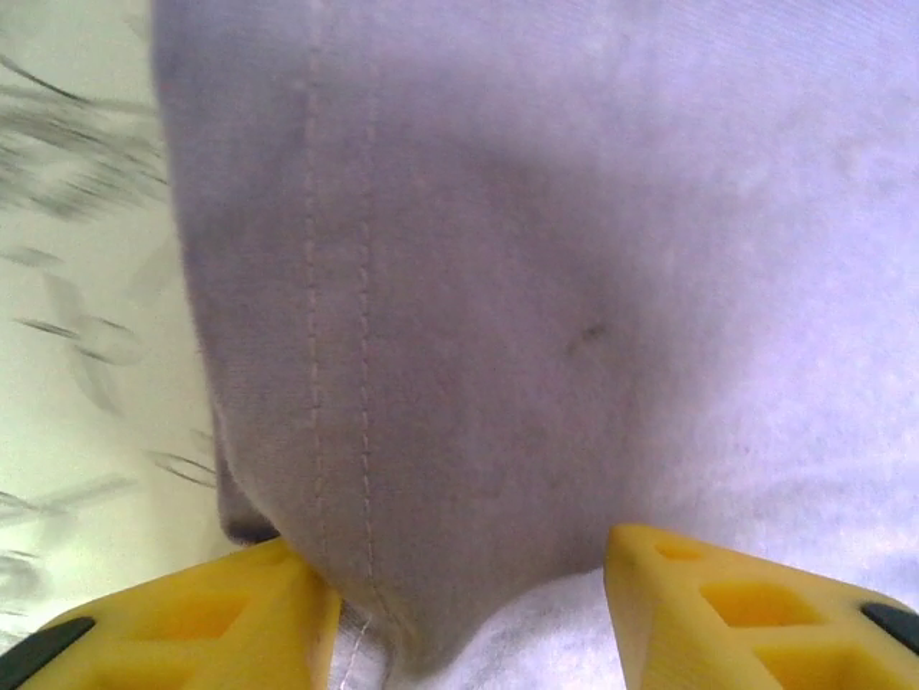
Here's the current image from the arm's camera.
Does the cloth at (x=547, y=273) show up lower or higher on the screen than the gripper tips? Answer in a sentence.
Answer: The cloth at (x=547, y=273) is higher in the picture.
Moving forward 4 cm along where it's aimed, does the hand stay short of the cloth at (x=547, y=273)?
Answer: no
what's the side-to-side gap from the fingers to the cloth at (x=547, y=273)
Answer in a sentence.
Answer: The lateral move that lines the hand up with the cloth at (x=547, y=273) is 1.2 cm right.
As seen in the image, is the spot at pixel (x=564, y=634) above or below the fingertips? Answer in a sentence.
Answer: In the image, the spot at pixel (x=564, y=634) is below the fingertips.
